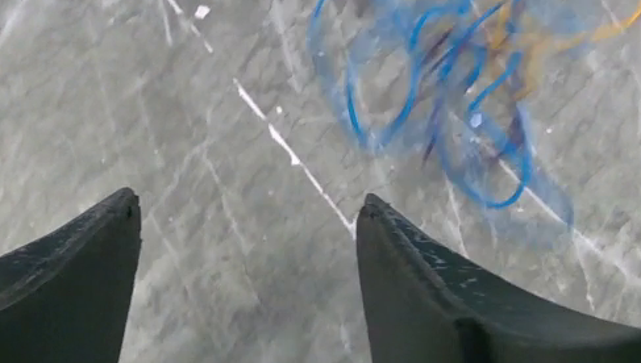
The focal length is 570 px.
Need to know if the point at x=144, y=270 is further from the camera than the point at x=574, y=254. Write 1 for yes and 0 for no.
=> 0
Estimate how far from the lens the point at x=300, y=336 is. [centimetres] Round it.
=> 24
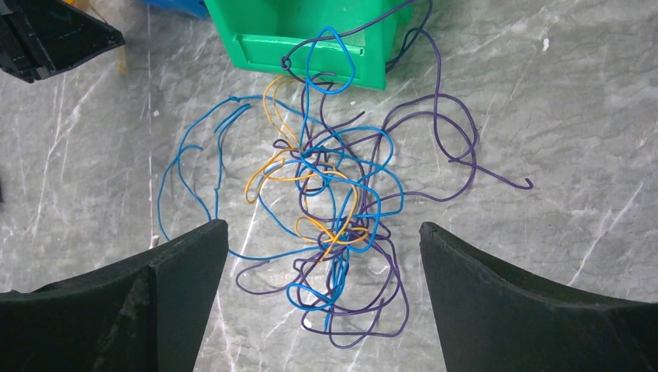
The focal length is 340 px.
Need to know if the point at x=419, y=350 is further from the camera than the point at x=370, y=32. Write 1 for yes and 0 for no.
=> 1
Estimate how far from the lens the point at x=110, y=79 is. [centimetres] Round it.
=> 35
